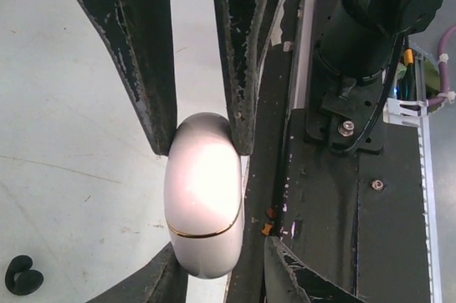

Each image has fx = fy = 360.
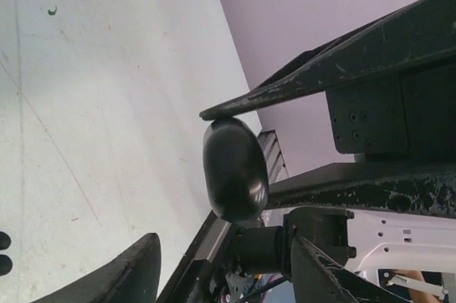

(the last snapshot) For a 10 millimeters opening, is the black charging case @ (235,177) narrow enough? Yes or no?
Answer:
No.
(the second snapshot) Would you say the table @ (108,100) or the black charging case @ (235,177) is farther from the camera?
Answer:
The table.
